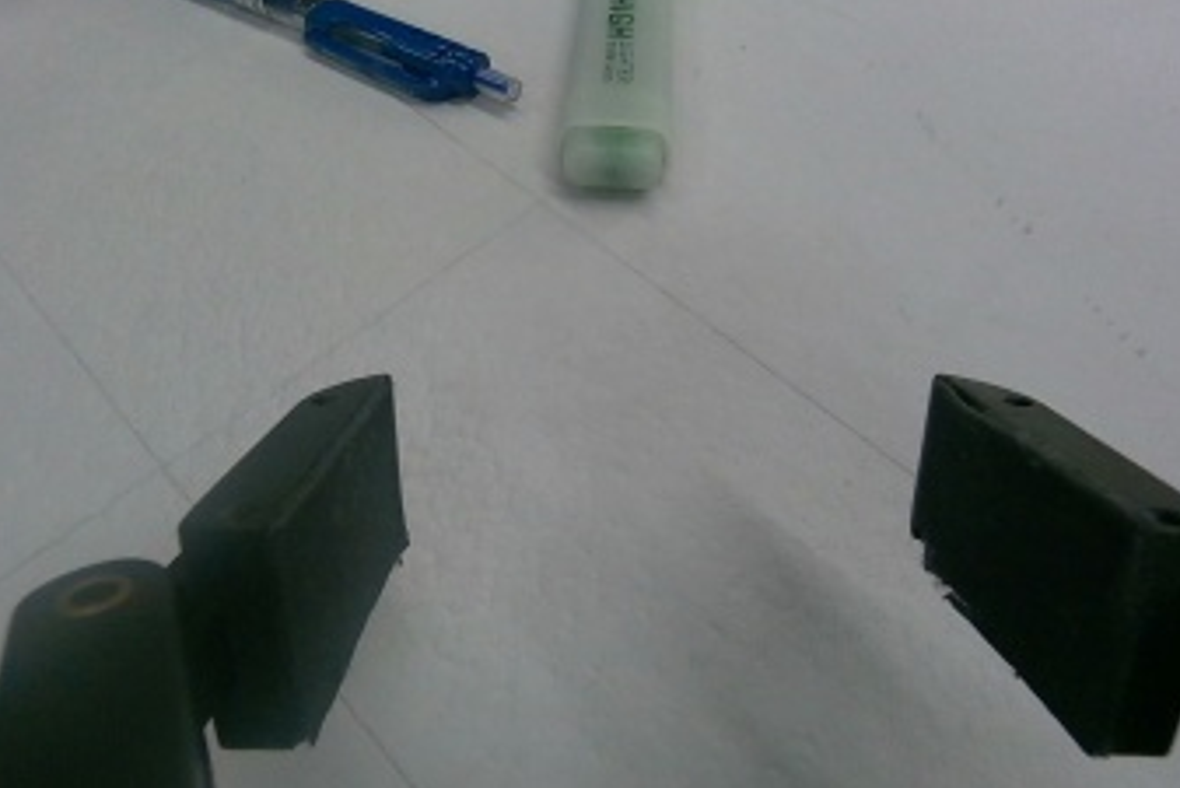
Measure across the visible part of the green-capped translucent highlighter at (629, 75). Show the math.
True size ~ 2.3 cm
Opposite edges: (572, 75), (670, 75)
Size in the image = 670 - 572 = 98 px
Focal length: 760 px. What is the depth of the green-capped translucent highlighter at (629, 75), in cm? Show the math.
Distance from the camera = focal length * true size / size in the image = 760 * 2.3 / 98 = 17.8 cm
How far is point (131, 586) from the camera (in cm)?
6.4
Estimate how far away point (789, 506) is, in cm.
13.3
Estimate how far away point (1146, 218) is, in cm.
17.1
